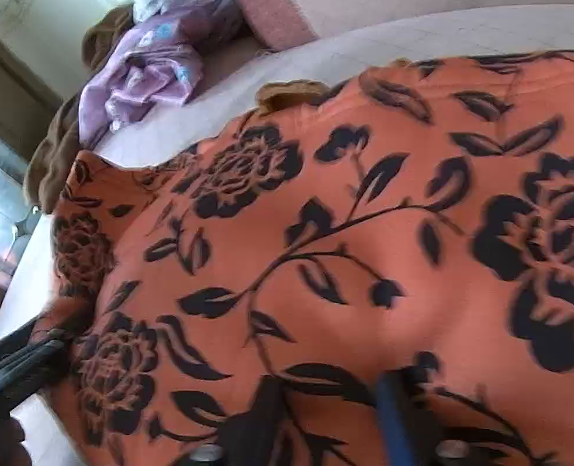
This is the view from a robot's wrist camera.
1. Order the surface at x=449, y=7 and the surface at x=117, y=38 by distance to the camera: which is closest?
In the comparison between the surface at x=449, y=7 and the surface at x=117, y=38, the closer to the camera is the surface at x=449, y=7.
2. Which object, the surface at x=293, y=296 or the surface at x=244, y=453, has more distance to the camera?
Comparing the surface at x=244, y=453 and the surface at x=293, y=296, the more distant object is the surface at x=293, y=296.
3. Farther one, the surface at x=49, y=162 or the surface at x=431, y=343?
Of the surface at x=49, y=162 and the surface at x=431, y=343, the more remote from the camera is the surface at x=49, y=162.
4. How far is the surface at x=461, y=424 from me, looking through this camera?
In camera coordinates, the surface at x=461, y=424 has a depth of 8.5cm.
